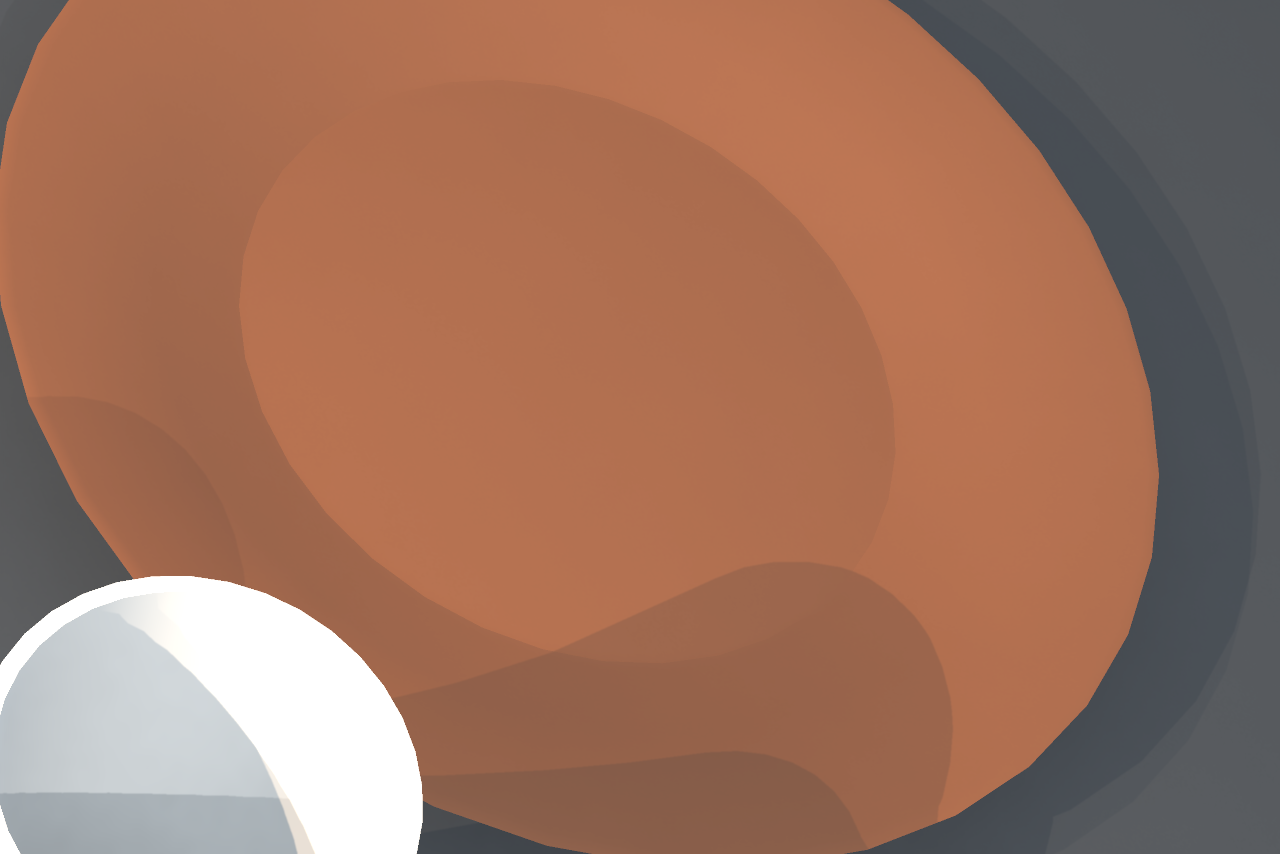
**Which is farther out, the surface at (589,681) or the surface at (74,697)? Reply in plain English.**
The surface at (589,681), it's more distant.

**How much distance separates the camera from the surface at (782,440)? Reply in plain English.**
28.7 inches.

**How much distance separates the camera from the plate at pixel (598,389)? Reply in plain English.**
Its depth is about 28.3 inches.

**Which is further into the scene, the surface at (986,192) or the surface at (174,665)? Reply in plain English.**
That would be the surface at (986,192).

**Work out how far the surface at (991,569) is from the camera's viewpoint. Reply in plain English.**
I'd say 28.4 inches.

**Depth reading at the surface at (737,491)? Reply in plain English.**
About 28.2 inches.

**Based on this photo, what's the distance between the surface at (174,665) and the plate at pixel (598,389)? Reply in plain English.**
My estimate is 7.4 inches.

